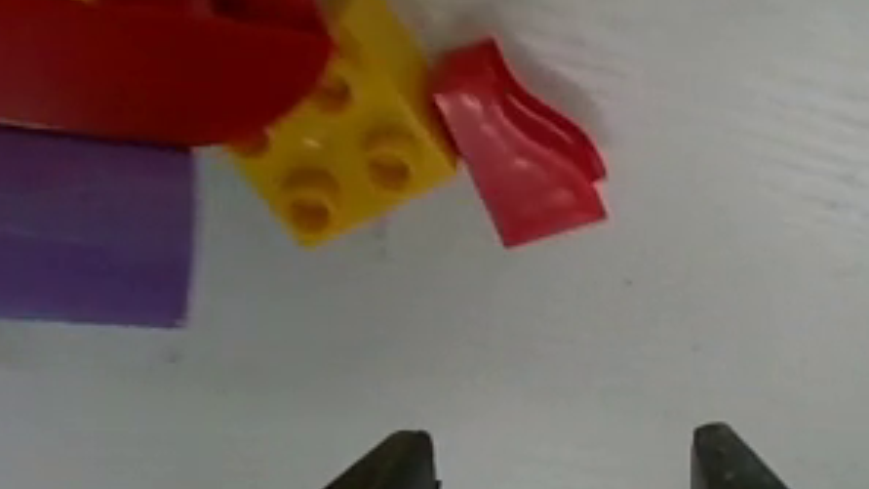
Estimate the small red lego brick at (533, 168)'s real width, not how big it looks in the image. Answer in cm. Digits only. 1.9
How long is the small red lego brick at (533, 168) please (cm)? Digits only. 3.5
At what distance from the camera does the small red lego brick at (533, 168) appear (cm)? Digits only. 19.5
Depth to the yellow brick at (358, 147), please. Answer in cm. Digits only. 18.5
